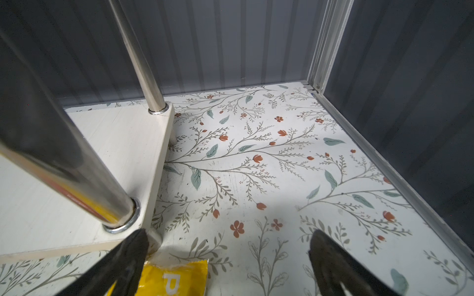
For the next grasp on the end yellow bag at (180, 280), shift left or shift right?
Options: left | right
left
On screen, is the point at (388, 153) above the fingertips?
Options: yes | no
yes
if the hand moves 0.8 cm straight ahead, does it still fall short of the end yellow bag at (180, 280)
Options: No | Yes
Yes
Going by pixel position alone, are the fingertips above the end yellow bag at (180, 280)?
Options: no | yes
yes
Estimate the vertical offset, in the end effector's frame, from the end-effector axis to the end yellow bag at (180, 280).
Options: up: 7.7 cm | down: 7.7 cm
down: 7.7 cm
